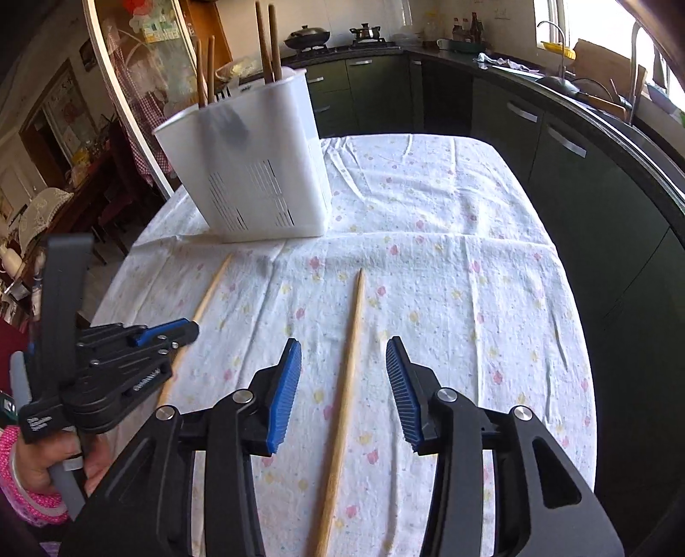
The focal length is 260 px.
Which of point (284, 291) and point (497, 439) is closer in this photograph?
point (497, 439)

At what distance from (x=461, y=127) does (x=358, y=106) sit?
90.6 centimetres

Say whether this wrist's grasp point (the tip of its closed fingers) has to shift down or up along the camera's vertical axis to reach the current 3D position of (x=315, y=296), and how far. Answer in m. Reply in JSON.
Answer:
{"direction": "up", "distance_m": 0.025}

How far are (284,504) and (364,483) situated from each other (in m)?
0.057

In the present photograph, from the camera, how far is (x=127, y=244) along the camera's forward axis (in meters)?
1.784

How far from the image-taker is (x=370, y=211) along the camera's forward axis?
275 mm

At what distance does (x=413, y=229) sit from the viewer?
25.0 centimetres

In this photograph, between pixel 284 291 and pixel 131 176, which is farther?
pixel 131 176

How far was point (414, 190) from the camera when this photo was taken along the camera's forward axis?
291 millimetres

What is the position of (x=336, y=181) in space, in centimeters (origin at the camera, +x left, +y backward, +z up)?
(0.5, -32.8, 13.2)

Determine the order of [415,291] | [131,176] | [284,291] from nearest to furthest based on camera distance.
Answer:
[415,291]
[284,291]
[131,176]

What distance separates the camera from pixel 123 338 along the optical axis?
0.522 ft

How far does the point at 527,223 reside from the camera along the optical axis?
0.231 metres

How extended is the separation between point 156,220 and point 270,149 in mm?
340

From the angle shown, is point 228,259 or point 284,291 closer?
point 284,291

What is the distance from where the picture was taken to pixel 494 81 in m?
0.514

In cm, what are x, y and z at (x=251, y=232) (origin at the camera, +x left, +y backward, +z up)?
(9.6, -27.1, 5.4)

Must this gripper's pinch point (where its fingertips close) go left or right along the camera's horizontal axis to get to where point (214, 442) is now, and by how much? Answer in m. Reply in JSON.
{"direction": "left", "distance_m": 0.035}

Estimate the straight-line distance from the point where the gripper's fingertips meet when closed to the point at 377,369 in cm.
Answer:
5.9

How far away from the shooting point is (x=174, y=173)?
39.64 inches

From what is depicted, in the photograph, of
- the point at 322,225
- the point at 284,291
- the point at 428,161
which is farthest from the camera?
the point at 428,161

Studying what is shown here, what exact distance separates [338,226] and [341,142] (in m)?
0.221

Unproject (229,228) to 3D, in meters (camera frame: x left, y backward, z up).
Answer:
(0.121, -0.266, 0.060)

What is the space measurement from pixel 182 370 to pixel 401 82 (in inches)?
74.48

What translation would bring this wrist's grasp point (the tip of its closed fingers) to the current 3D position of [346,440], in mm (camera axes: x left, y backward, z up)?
(-3, -21, -66)

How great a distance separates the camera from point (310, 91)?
54.75 inches

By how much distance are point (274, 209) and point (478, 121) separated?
2.953 ft
